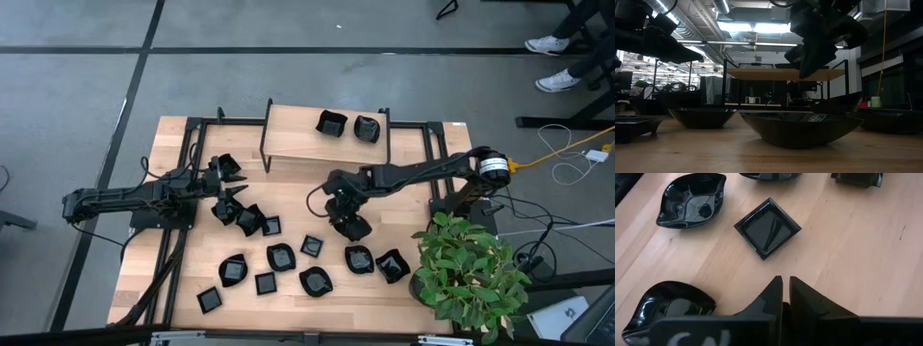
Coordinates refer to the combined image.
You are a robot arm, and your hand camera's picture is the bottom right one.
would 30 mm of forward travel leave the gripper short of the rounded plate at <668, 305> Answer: Yes.
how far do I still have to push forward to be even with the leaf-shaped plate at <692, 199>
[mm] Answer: 153 mm.
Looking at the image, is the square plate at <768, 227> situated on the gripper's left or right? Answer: Left for the square plate at <768, 227>.
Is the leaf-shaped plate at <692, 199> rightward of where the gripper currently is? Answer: No.
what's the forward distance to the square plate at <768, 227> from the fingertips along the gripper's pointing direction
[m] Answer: Roughly 0.116 m ahead of the tips.
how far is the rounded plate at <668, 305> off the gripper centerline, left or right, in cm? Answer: 12.7 cm left.
